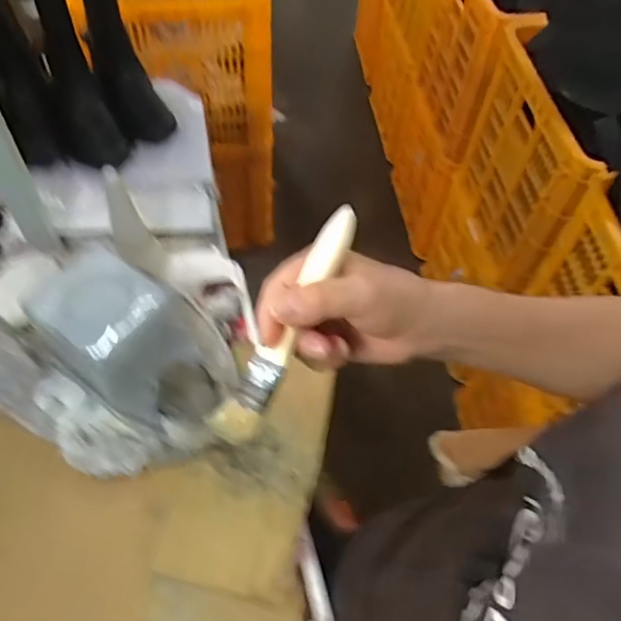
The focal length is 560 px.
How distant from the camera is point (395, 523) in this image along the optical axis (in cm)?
45.7

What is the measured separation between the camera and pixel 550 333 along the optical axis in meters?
0.36

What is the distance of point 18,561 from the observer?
0.49 meters

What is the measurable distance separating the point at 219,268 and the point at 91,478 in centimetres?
31.1

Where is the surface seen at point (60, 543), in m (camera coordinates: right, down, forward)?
(-0.232, 0.216, 0.499)

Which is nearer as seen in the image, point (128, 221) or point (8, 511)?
point (8, 511)

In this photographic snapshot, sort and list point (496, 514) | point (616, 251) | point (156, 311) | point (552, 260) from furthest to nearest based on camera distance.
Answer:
1. point (552, 260)
2. point (616, 251)
3. point (156, 311)
4. point (496, 514)

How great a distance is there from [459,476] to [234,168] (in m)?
0.98

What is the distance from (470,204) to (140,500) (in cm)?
106.3

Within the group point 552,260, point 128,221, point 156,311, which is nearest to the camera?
point 156,311

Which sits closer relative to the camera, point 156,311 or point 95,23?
point 156,311

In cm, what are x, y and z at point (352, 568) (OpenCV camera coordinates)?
(3.6, 22.6, 48.0)

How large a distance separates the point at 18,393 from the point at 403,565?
1.362 feet

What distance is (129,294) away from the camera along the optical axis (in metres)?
0.53

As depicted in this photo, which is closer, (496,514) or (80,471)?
(496,514)

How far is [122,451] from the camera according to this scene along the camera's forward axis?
1.772ft

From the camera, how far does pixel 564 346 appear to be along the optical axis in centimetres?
36.9

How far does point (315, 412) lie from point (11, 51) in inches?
26.75

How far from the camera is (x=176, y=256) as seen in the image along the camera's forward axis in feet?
2.39

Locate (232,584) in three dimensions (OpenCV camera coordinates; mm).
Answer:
(-70, 245, 487)

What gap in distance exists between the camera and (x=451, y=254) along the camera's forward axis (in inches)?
56.94

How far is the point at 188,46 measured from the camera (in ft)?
4.08

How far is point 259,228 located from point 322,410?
1042 mm
